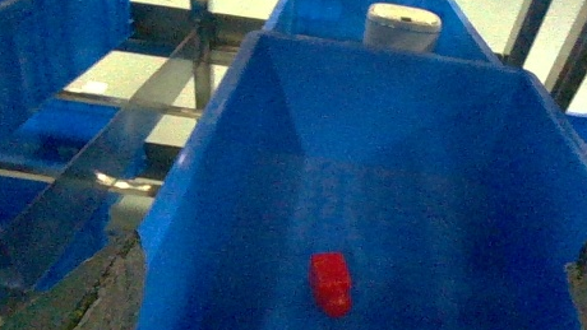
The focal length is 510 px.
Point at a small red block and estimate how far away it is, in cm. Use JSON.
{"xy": [329, 283], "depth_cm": 47.8}
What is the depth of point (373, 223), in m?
0.609
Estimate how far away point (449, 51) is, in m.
0.871
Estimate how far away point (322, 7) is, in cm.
101.6
